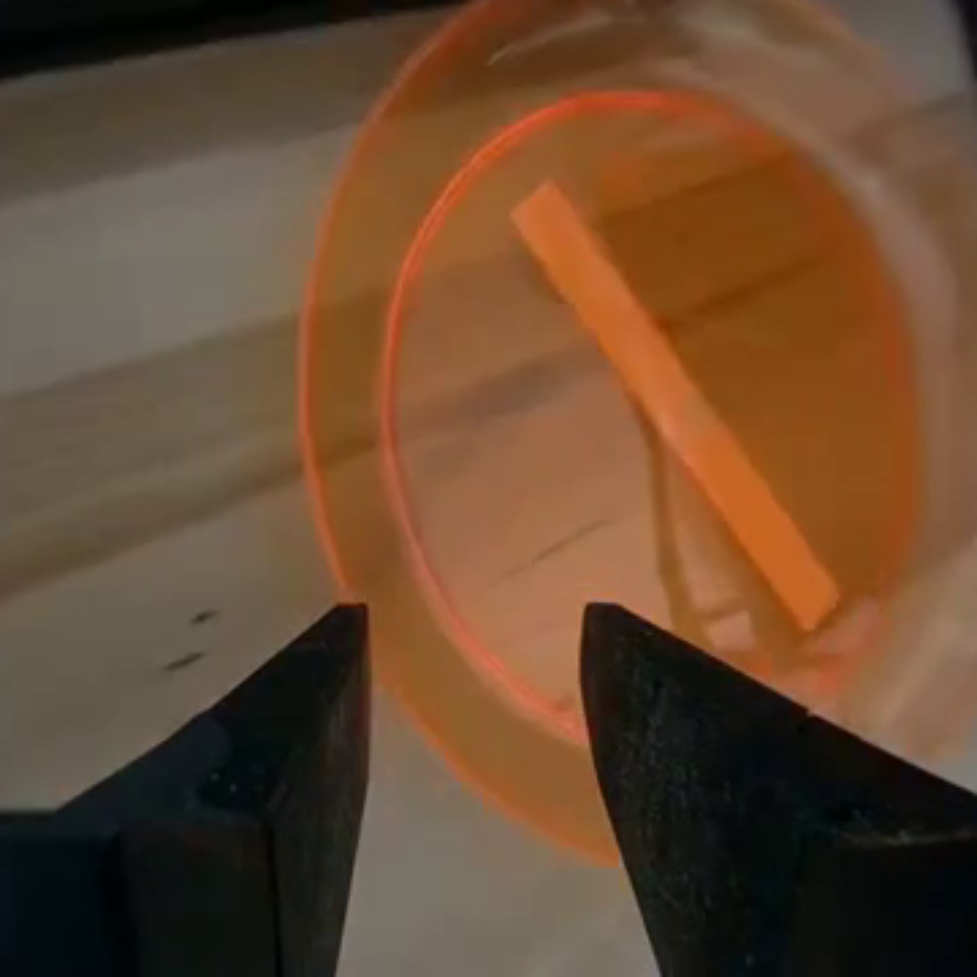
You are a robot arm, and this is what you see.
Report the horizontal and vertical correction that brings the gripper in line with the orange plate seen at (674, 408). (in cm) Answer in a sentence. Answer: To face the orange plate seen at (674, 408) head-on, the hand should translate 3.8cm right and 1.6cm up.
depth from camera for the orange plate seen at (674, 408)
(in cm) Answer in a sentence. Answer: Seen from the camera, the orange plate seen at (674, 408) lies at a depth of 16.1cm.
